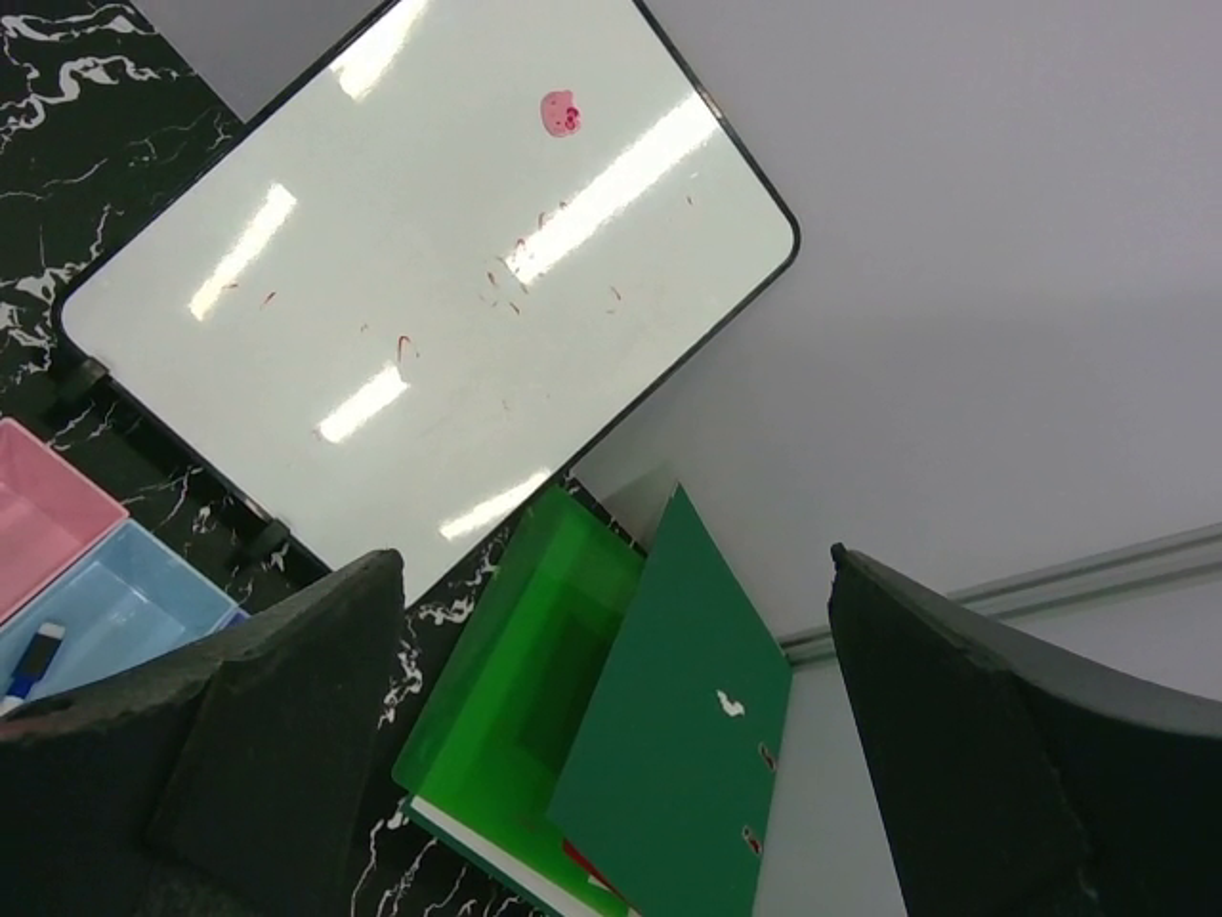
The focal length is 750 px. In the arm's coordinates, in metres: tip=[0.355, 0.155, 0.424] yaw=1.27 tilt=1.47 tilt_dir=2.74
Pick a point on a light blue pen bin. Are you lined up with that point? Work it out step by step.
Light blue pen bin: at (128, 602)
Going straight down, the gripper lands at: (92, 794)
Offset right in the image ~ -0.016 m (as if seen from straight overhead; perspective puts the point's pixel right of the landing spot)
Offset up in the image ~ 0.104 m
Image right, in the arm's axes = (cos(yaw), sin(yaw)) = (cos(1.27), sin(1.27)) = (0.296, 0.955)
Image up, in the arm's axes = (-sin(yaw), cos(yaw)) = (-0.955, 0.296)
Move = offset right * image right + offset up * image up = -0.016 * (0.296, 0.955) + 0.104 * (-0.955, 0.296) = (-0.104, 0.016) m
Target = tip + move = (0.355, 0.155) + (-0.104, 0.016) = (0.251, 0.171) m
Distance to move = sqrt((-0.104)**2 + 0.016**2) = 0.105 m
Lined up (within 0.02 m)? 0.105 >= 0.02, so no
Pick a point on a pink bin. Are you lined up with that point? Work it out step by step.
Pink bin: at (58, 514)
Going straight down, the gripper lands at: (92, 794)
Offset right in the image ~ -0.068 m
Offset up in the image ~ 0.138 m
Image right, in the arm's axes = (cos(yaw), sin(yaw)) = (cos(1.27), sin(1.27)) = (0.296, 0.955)
Image up, in the arm's axes = (-sin(yaw), cos(yaw)) = (-0.955, 0.296)
Move = offset right * image right + offset up * image up = -0.068 * (0.296, 0.955) + 0.138 * (-0.955, 0.296) = (-0.152, -0.024) m
Target = tip + move = (0.355, 0.155) + (-0.152, -0.024) = (0.203, 0.131) m
Distance to move = sqrt((-0.152)**2 + (-0.024)**2) = 0.154 m
Lined up (within 0.02 m)? 0.154 >= 0.02, so no
